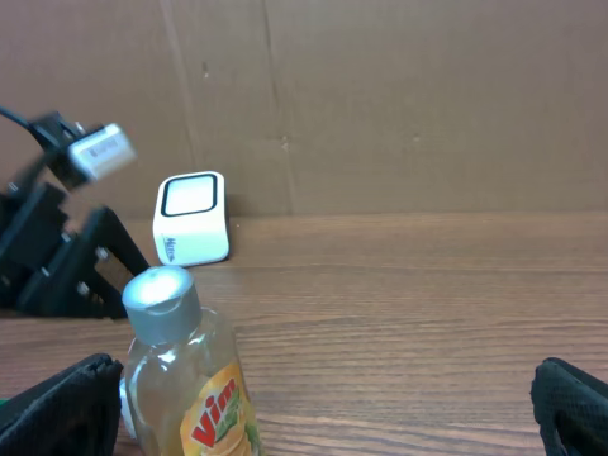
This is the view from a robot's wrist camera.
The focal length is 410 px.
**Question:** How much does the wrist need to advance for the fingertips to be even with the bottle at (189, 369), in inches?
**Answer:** 3 in

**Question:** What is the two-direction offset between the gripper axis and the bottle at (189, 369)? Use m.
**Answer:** Left by 0.07 m, then down by 0.07 m

